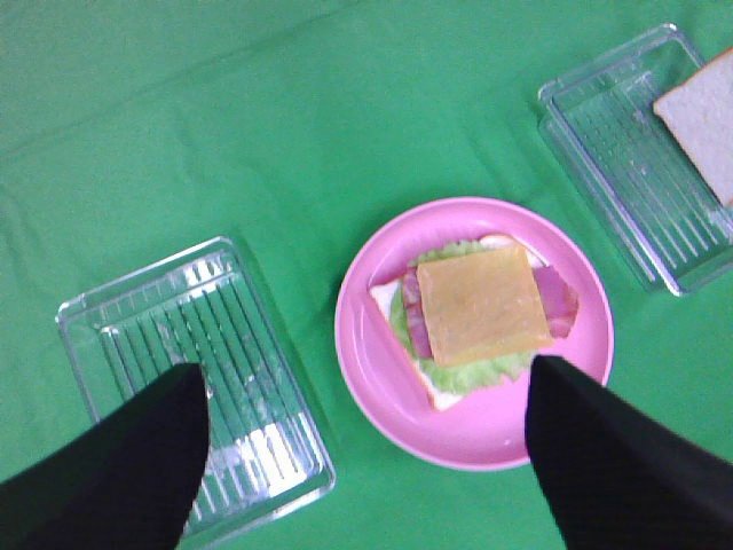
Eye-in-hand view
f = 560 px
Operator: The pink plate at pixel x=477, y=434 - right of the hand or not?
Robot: Yes.
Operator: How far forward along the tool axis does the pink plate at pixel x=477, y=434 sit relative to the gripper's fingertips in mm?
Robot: Counting only the direction the gripper points, the pink plate at pixel x=477, y=434 is ahead of the jaw tips by 250 mm.
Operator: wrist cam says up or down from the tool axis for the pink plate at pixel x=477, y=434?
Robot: From the wrist cam's viewpoint, getting the tool on the pink plate at pixel x=477, y=434 means going down.
